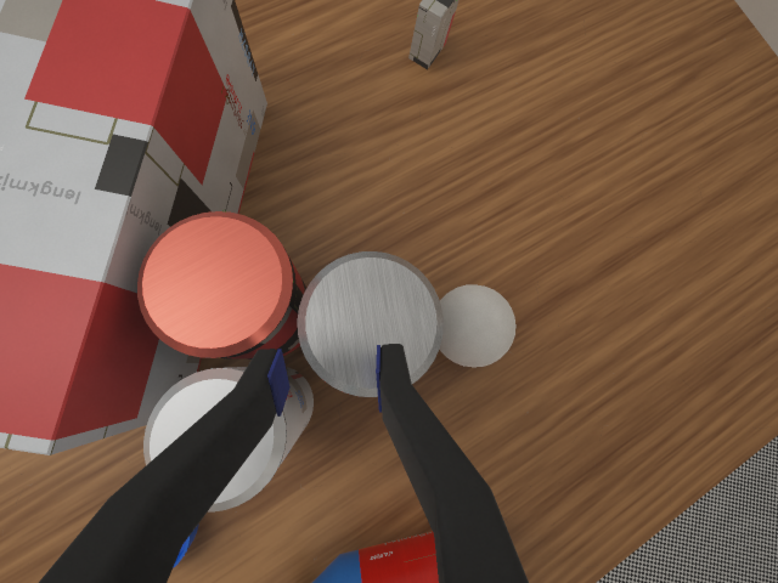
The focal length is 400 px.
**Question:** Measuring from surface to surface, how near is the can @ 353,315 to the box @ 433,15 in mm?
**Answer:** 199

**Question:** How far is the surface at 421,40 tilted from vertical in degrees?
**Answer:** 0

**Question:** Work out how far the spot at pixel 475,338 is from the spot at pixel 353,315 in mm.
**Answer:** 103

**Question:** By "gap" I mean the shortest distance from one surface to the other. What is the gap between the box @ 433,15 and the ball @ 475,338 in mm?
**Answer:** 193

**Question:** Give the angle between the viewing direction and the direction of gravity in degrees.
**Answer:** 11

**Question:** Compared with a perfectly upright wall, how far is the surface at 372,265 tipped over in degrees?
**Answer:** 90

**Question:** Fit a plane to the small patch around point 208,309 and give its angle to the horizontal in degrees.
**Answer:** 0

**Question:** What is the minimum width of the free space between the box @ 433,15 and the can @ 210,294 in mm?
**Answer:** 209

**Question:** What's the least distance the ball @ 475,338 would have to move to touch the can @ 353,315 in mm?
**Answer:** 14

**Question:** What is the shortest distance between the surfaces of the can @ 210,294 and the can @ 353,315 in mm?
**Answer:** 5

